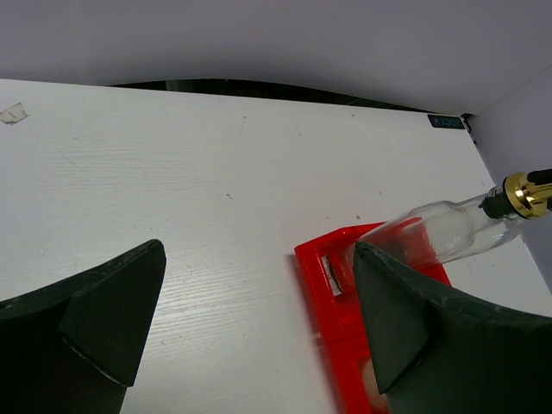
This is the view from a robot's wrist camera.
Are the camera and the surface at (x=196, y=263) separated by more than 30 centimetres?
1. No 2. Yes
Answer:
2.
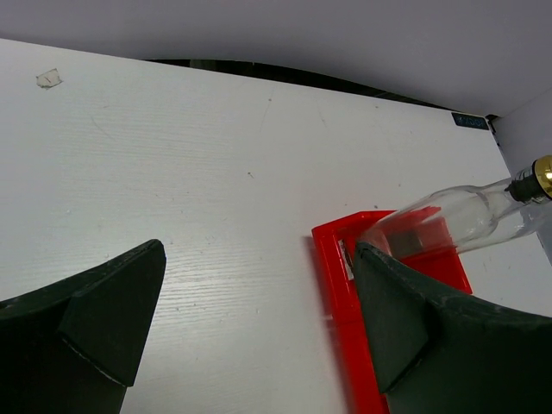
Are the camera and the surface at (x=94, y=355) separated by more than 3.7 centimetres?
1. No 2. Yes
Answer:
2.
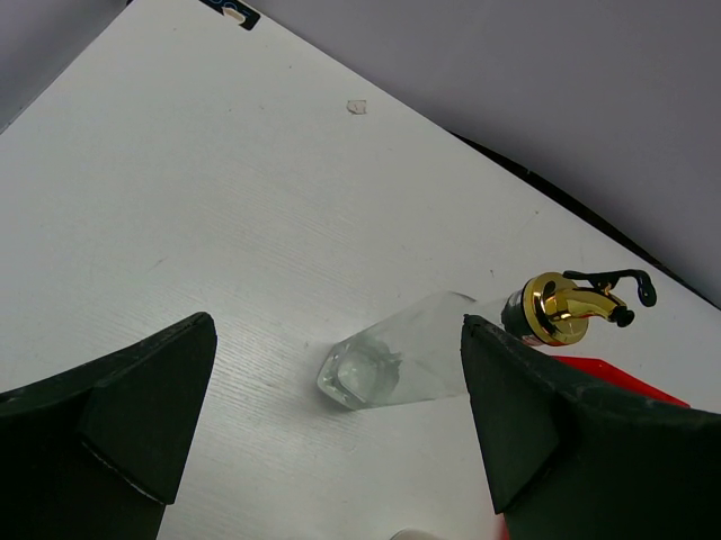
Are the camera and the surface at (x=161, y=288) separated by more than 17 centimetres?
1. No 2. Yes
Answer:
2.
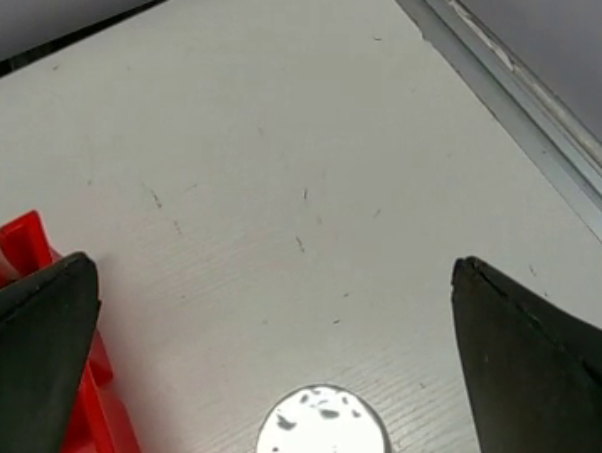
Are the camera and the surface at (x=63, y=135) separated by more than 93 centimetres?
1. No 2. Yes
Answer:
1.
